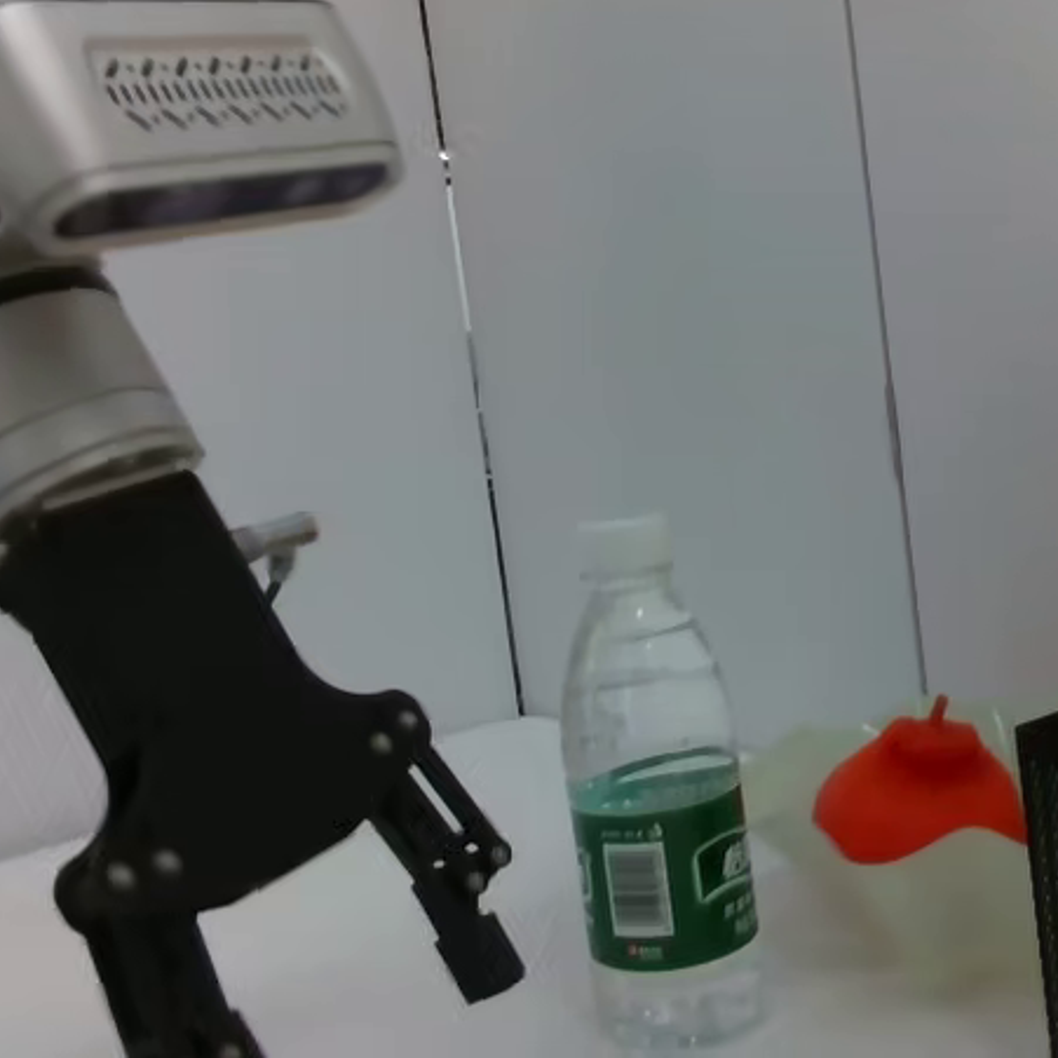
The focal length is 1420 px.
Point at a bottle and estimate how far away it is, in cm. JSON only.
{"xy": [658, 808], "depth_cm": 46.7}
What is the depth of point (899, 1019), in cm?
47.5
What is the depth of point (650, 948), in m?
0.47
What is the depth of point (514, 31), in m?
0.93
